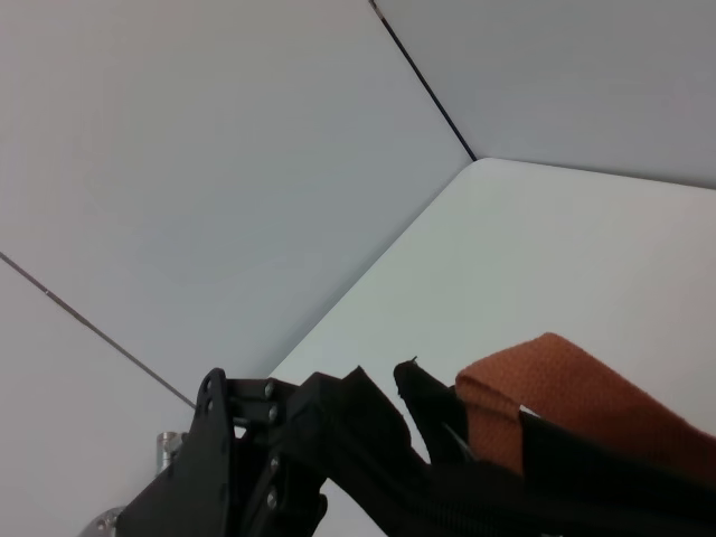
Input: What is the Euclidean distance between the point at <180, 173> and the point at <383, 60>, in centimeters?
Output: 23.6
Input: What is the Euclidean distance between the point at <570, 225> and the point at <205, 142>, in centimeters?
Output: 33.6
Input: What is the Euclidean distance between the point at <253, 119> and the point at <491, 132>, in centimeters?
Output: 24.1
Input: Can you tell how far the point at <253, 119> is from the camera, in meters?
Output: 0.645
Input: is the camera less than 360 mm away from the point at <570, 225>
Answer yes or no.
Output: No.
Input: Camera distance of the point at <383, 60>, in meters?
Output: 0.693
